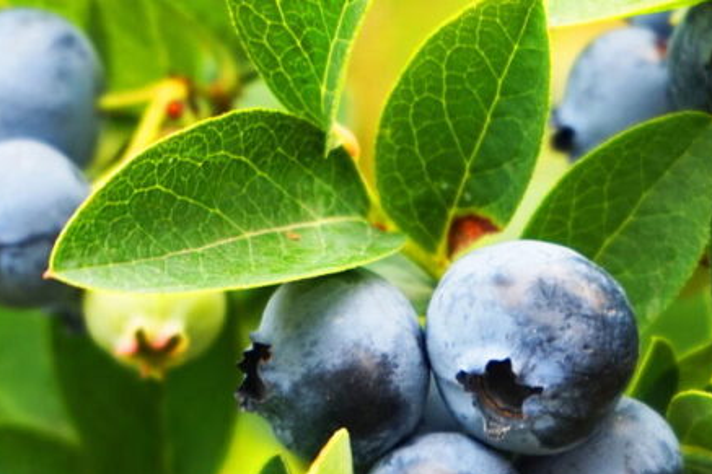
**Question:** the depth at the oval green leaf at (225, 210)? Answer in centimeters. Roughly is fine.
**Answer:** About 19 centimeters

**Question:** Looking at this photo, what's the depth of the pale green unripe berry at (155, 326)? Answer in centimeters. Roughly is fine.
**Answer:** About 22 centimeters

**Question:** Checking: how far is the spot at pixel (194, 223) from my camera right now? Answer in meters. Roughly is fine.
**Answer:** About 0.19 meters

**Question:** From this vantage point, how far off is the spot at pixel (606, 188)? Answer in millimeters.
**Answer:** About 205 millimeters

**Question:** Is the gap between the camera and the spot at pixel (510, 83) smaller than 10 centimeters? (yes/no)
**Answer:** No

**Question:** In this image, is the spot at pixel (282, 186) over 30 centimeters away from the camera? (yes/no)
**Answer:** No

